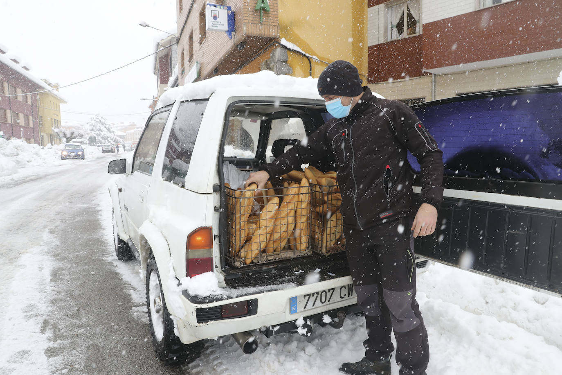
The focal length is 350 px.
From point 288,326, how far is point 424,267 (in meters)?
1.41

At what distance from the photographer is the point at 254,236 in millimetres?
2410

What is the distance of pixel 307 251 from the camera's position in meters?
2.59

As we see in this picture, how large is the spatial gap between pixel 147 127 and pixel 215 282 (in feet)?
7.82

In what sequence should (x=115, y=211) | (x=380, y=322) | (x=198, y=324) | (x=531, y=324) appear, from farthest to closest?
(x=115, y=211), (x=531, y=324), (x=380, y=322), (x=198, y=324)

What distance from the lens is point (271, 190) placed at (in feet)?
9.52

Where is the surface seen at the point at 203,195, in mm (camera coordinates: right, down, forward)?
(-477, 49, 2145)

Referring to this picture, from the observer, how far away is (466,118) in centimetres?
251

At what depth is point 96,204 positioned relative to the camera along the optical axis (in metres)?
9.56

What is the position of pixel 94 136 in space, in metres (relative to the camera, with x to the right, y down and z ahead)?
(-40.06, -11.04, 75.38)

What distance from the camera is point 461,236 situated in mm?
2463

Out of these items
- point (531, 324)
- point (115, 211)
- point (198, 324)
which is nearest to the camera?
point (198, 324)

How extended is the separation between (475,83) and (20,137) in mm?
43657

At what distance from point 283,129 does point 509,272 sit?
2589 millimetres

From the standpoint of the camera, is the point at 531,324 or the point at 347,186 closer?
the point at 347,186

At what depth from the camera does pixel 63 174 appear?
58.7 ft

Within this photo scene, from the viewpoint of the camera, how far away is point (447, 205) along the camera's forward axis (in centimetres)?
255

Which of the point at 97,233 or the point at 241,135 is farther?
the point at 97,233

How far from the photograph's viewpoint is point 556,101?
2.01 metres

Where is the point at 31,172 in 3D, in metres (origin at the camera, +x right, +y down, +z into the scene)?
(-13.03, -0.78, 18.30)

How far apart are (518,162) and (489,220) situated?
406mm

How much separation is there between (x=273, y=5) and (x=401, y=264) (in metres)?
9.50

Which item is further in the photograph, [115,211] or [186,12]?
[186,12]
